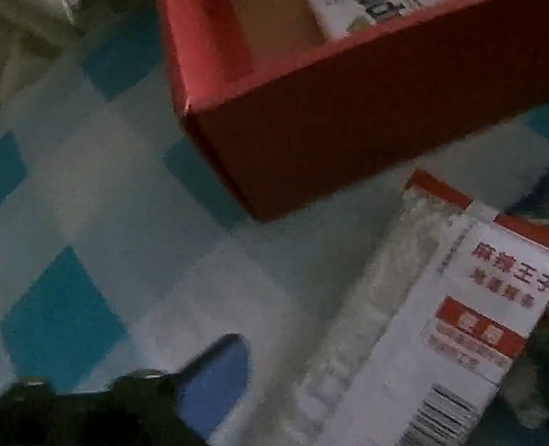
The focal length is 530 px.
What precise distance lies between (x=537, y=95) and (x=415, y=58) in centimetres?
6.8

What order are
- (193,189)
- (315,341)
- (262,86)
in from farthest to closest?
(193,189), (315,341), (262,86)

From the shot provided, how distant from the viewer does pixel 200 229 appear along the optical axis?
0.687ft

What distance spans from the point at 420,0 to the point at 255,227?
4.56 inches

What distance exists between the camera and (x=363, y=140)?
0.18m

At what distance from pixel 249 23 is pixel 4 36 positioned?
160 mm

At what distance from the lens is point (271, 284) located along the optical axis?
0.626 ft

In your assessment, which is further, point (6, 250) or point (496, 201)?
point (6, 250)

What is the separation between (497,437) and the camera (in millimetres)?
146

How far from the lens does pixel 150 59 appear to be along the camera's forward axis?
0.876ft

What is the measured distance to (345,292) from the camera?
182mm

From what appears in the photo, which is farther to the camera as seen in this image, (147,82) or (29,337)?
(147,82)

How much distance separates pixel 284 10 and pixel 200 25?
5.3 centimetres

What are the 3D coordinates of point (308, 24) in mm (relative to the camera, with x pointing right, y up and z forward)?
(13, 94, 243)

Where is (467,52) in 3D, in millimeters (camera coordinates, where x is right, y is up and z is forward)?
(58, 53, 152)

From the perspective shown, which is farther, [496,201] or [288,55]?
[288,55]

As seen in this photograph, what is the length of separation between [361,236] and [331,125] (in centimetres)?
4.4

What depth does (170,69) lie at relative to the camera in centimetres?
15.5

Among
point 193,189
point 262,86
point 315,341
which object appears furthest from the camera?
point 193,189

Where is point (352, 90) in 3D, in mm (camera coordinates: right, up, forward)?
(22, 39, 154)

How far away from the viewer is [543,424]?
14.1 centimetres

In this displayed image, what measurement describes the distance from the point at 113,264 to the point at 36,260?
4.6 centimetres

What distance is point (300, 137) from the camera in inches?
6.52
